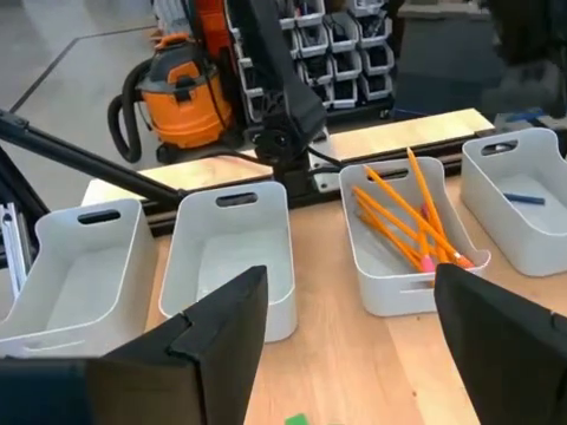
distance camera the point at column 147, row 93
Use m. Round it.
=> About 2.1 m
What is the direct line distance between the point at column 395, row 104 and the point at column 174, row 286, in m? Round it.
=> About 2.0 m
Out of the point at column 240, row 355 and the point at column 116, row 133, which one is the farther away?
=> The point at column 116, row 133
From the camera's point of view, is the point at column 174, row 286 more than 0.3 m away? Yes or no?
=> Yes
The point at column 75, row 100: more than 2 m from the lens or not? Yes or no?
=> Yes
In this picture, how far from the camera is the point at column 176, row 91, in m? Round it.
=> About 2.1 m
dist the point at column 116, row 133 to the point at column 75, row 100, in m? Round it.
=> About 1.2 m
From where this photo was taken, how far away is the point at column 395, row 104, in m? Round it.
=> About 2.1 m
